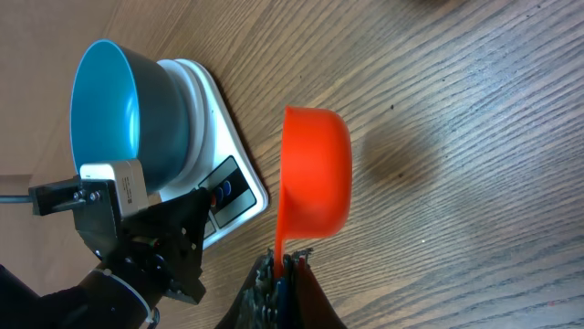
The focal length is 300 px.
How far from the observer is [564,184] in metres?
0.165

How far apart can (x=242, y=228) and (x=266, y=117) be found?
0.123m

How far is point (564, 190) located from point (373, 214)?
4.49 inches

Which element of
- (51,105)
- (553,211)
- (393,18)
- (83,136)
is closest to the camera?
(553,211)

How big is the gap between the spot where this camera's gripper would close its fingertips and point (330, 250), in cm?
17.1

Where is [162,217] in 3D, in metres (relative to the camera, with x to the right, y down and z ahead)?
(-0.109, 0.046, 0.254)

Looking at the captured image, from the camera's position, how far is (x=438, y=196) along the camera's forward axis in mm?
204

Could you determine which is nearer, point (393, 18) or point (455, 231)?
point (455, 231)

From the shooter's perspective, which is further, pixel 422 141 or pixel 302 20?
pixel 302 20

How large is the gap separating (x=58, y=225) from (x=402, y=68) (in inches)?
32.61

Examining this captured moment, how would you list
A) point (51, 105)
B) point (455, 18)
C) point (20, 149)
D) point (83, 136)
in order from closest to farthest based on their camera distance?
point (455, 18), point (83, 136), point (51, 105), point (20, 149)

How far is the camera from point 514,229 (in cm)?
17.9

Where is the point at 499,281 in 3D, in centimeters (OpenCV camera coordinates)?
(13.2, 7.4, 18.4)

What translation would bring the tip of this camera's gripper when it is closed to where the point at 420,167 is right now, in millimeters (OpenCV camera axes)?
(93, -31, 116)

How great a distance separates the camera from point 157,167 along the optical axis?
0.273 metres

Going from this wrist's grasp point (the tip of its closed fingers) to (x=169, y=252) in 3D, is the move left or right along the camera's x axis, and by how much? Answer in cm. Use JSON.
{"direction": "left", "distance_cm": 9.1}

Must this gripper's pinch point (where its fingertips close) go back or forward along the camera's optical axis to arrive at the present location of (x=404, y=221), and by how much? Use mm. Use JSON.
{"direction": "forward", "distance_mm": 124}

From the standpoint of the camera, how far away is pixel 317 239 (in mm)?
267

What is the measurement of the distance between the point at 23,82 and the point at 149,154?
51.7 centimetres

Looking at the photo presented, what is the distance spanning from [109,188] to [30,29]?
1.553 ft

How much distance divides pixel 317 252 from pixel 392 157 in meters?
0.109

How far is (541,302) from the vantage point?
0.173 meters

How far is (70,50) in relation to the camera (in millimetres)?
544

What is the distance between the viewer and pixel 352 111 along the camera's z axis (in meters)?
0.241

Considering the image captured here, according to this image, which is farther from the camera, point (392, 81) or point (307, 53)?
point (307, 53)

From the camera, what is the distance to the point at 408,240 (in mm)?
217

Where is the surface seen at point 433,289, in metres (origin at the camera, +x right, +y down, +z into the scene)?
(0.102, 0.089, 0.208)
